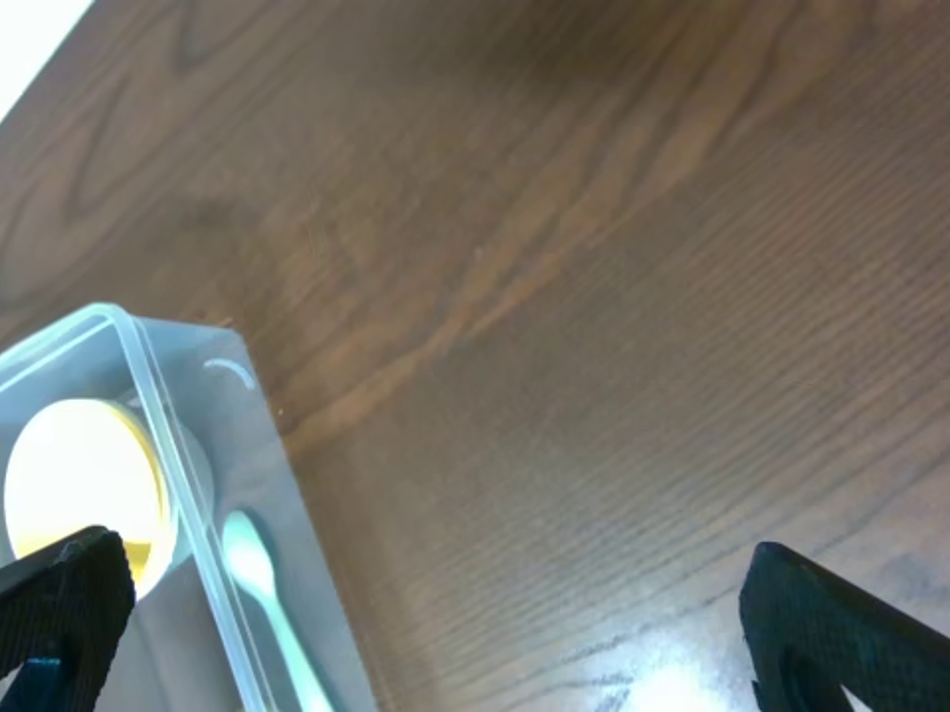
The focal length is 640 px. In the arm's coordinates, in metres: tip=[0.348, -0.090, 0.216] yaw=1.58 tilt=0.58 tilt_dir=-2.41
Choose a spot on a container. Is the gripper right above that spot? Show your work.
Container: pixel (167, 366)
Going straight down, the gripper lands at: (621, 428)
Offset right in the image ≈ -0.201 m
Offset up in the image ≈ 0.027 m
Image right, in the arm's axes = (cos(yaw), sin(yaw)) = (cos(1.58), sin(1.58)) = (-0.009, 1.000)
Image up, in the arm's axes = (-sin(yaw), cos(yaw)) = (-1.000, -0.009)
Move = offset right · image right + offset up · image up = -0.201 · (-0.009, 1.000) + 0.027 · (-1.000, -0.009) = (-0.025, -0.201) m
Goal = tip + move = (0.348, -0.090) + (-0.025, -0.201) = (0.323, -0.291) m
Length of the move = √((-0.025)² + (-0.201)²) = 0.203 m
Lined up (within 0.02 m)? 0.203 ≥ 0.02, so no
